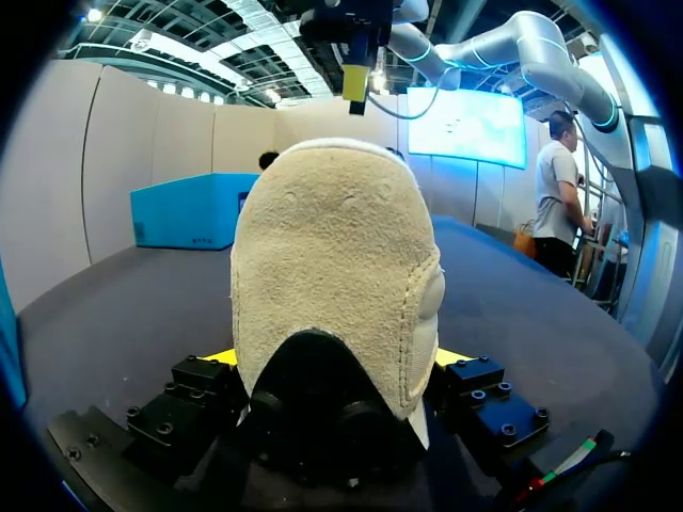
the surface at (394, 127) rearward offset from the shoe near (336, 276):
181.8 cm
